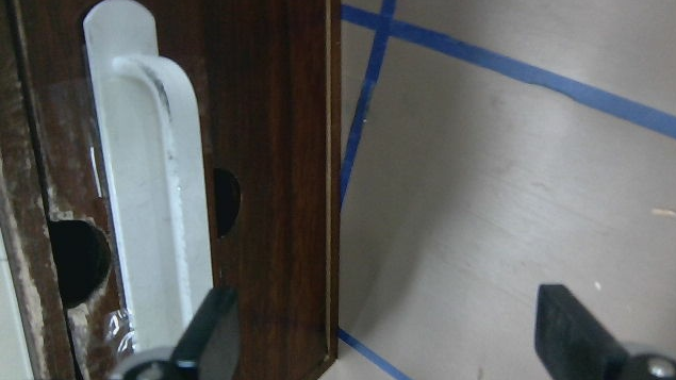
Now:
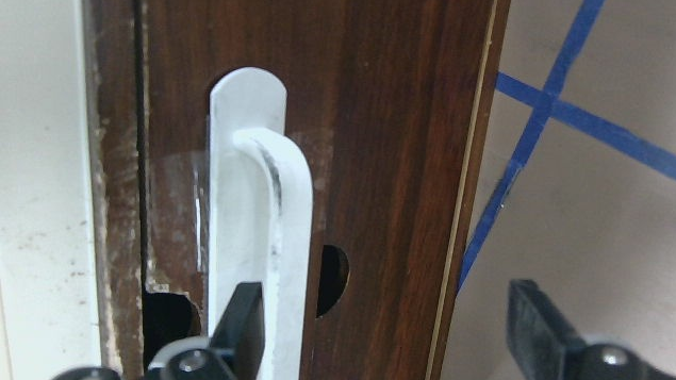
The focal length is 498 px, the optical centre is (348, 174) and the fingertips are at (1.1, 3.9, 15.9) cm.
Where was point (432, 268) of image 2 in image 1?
[315, 186]
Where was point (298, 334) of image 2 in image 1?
[204, 236]
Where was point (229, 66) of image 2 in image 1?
out of view
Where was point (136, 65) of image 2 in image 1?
out of view
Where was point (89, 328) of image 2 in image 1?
[1, 264]
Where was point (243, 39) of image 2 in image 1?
out of view
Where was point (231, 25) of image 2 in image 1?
out of view
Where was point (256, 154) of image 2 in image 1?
[137, 72]
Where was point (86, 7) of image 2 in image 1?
out of view
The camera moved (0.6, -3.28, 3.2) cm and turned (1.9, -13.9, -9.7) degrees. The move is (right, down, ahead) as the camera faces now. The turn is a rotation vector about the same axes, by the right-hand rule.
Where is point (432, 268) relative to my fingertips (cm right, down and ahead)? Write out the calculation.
In image 1: (315, 186)
Lens distortion: small
Without the rotation = (315, 186) rotated by (-1.9, 13.9, 9.7) degrees = (433, 207)
Parallax in y = 207 − 268 = -61 px
Pixels from centre = 207 − 174 = 33 px
Depth = (focal length × move down − pixels from centre × move ahead) ÷ parallax = (498 × (-3.28) − 33 × 3.2) ÷ (-61) = (-1633.44 − 105.6) ÷ (-61) = -1739.04 ÷ (-61) = 28.5 cm
Right of the camera = (x − centre x) × depth ÷ focal length = (432 − 348) × 28.5 ÷ 498 = 4.8 cm
Down from the camera = (y − centre y) × depth ÷ focal length = (268 − 174) × 28.5 ÷ 498 = 5.4 cm
From the fingertips = (right, down, depth) − fingertips = (4.8, 5.4, 28.5) − (1.1, 3.9, 15.9) = (3.7, 1.5, 12.6) cm
Between the fingers? no
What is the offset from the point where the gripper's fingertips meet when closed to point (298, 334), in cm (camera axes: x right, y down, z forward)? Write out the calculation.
In image 1: (204, 236)
Lens distortion: small
Without the rotation = (204, 236) rotated by (-1.9, 13.9, 9.7) degrees = (318, 236)
Parallax in y = 236 − 334 = -98 px
Pixels from centre = 236 − 174 = 62 px
Depth = (focal length × move down − pixels from centre × move ahead) ÷ parallax = (498 × (-3.28) − 62 × 3.2) ÷ (-98) = (-1633.44 − 198.4) ÷ (-98) = -1831.84 ÷ (-98) = 18.7 cm
Right of the camera = (x − centre x) × depth ÷ focal length = (298 − 348) × 18.7 ÷ 498 = -1.9 cm
Down from the camera = (y − centre y) × depth ÷ focal length = (334 − 174) × 18.7 ÷ 498 = 6.0 cm
From the fingertips = (right, down, depth) − fingertips = (-1.9, 6.0, 18.7) − (1.1, 3.9, 15.9) = (-3.0, 2.1, 2.8) cm
Between the fingers? no
